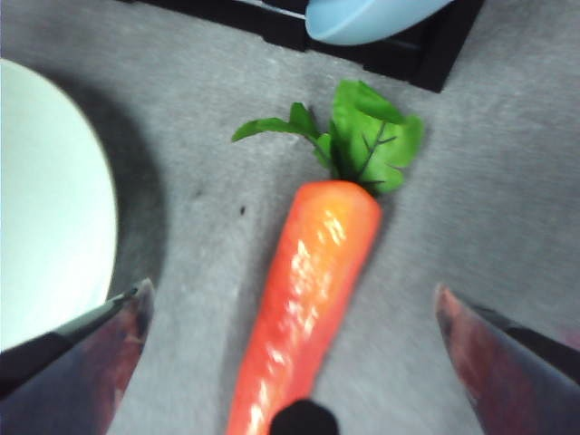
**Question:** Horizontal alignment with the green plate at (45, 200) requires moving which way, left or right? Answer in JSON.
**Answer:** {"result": "left"}

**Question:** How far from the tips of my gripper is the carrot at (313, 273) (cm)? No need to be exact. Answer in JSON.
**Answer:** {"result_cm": 3}

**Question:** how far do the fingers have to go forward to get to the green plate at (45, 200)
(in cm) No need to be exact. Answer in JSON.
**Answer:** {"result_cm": 8}

